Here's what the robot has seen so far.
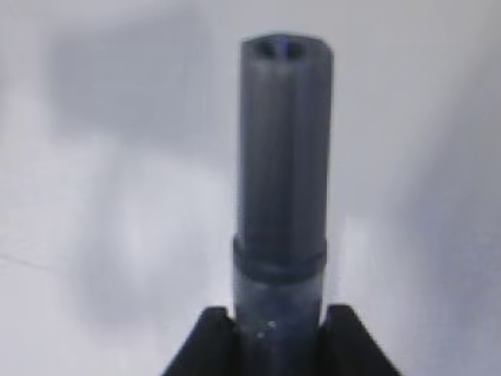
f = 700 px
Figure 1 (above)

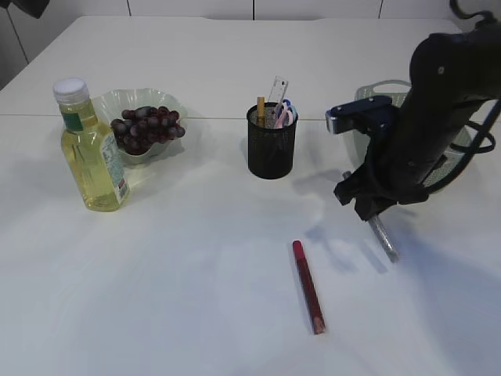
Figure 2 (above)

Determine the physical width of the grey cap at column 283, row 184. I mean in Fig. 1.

Probably around 0.5 inches.

